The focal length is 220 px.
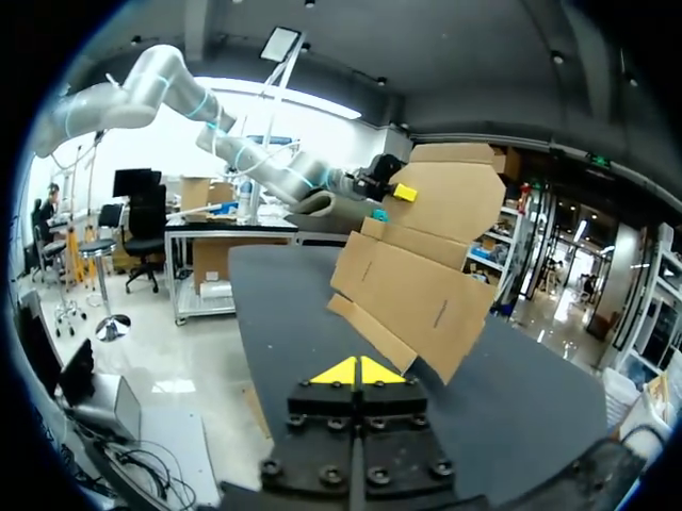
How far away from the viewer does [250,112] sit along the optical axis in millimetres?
2281

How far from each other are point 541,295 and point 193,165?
7.815 m

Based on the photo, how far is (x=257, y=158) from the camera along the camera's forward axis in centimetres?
51.9

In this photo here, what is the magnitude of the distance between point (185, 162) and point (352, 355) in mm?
3172

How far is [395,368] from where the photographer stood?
331 millimetres

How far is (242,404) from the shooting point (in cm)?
86.5

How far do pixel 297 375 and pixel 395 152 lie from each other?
420.1 centimetres

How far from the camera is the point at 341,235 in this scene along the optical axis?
2.503 metres

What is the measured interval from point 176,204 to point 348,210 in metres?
2.021

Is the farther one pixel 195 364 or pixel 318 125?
pixel 318 125

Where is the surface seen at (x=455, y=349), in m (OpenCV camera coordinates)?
(0.129, 0.100, 0.258)

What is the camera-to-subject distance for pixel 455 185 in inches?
12.83

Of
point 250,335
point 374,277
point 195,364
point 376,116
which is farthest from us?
point 376,116

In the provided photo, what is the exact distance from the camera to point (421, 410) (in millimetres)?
68

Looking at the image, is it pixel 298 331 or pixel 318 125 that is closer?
pixel 298 331

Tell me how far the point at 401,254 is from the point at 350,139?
3.702m

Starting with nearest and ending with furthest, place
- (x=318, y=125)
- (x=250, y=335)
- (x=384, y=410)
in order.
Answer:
1. (x=384, y=410)
2. (x=250, y=335)
3. (x=318, y=125)

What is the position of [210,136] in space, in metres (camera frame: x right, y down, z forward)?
(-0.447, -0.418, 0.482)

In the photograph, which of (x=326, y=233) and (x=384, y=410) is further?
(x=326, y=233)

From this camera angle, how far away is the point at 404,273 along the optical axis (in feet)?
1.230

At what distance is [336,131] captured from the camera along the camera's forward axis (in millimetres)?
3139

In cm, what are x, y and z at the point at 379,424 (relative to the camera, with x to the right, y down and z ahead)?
(0.8, 5.1, 6.3)

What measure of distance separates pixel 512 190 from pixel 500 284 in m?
1.203
